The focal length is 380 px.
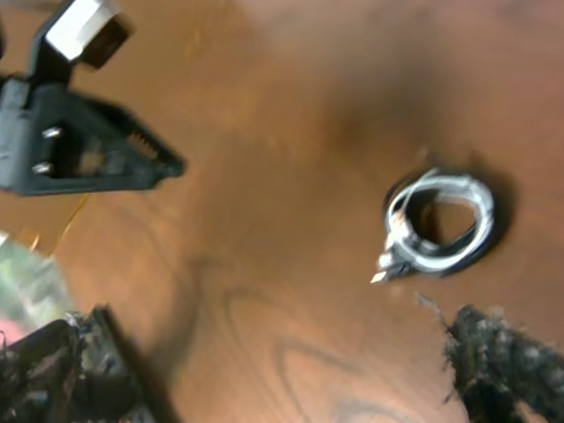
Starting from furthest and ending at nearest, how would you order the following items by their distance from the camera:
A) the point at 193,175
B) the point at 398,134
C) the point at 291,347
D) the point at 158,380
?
1. the point at 193,175
2. the point at 158,380
3. the point at 398,134
4. the point at 291,347

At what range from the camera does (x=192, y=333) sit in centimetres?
50.9

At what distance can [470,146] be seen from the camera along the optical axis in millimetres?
401

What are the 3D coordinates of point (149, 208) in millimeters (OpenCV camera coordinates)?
(-252, -6, 709)

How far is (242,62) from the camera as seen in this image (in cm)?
74.5

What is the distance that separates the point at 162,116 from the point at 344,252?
1.958 feet

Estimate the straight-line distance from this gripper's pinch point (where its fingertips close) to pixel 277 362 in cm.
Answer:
34.8

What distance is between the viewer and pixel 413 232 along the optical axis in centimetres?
36.9

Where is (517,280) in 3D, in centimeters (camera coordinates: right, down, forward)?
(19.3, 5.6, 32.7)

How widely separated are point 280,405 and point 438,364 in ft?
0.54

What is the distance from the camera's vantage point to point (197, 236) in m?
0.59

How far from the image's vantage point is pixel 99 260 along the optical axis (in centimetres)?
73.5

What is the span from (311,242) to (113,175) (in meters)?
0.28

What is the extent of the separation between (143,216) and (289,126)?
33.3 cm

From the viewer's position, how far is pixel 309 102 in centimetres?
57.6

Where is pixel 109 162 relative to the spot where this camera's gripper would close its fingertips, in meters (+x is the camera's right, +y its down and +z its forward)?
(-0.095, -0.063, 0.125)

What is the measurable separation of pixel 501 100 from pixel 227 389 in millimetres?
431

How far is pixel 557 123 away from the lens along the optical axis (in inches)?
14.30

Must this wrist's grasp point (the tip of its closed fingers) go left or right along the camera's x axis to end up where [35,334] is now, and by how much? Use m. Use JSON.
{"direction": "left", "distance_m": 0.046}

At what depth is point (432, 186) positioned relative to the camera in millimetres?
364

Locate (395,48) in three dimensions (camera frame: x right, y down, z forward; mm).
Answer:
(152, -219, 522)

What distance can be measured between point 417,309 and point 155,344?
370 mm

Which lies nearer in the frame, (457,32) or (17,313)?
(457,32)

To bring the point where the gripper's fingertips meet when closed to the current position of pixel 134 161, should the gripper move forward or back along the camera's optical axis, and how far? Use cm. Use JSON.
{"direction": "forward", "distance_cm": 12.3}

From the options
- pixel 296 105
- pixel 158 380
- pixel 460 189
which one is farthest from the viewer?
pixel 296 105

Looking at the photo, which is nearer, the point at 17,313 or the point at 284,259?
the point at 284,259
